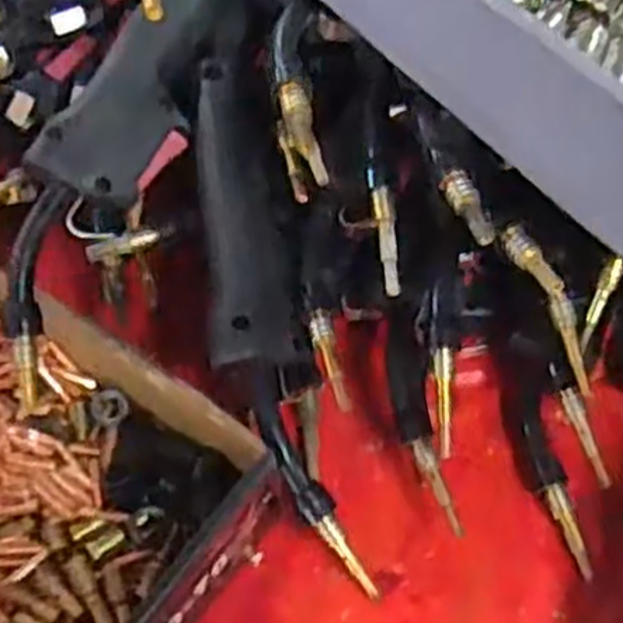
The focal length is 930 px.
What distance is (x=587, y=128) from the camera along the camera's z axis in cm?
33.1

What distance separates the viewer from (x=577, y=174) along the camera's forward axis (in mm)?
346

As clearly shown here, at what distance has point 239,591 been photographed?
441 mm

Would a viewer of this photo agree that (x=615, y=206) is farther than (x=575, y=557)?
No

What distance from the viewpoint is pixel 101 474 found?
1.489 feet

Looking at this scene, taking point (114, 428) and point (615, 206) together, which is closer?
point (615, 206)

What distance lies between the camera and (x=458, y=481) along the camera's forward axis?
46.7 centimetres

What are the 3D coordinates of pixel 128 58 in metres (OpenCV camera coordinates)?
(-0.086, -0.120, 0.450)

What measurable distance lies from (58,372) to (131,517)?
0.293ft

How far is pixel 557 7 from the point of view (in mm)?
395

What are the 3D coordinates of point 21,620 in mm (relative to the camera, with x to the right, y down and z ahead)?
(-129, 139, 424)

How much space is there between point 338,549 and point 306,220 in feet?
0.52

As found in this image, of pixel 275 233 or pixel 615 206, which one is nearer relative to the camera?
pixel 615 206

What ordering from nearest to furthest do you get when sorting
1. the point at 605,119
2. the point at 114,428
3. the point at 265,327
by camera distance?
the point at 605,119 < the point at 265,327 < the point at 114,428

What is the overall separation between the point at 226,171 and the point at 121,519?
17.2 centimetres

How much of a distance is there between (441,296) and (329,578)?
0.473ft

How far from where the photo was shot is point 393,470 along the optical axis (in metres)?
0.47

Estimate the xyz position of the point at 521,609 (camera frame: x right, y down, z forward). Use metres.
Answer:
(0.099, 0.141, 0.431)

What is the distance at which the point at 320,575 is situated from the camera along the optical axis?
0.44m

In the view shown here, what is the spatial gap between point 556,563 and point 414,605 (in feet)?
0.24

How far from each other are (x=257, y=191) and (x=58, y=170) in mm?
91

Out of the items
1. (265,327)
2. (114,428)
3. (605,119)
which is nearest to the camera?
(605,119)

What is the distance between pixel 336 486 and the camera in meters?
0.47
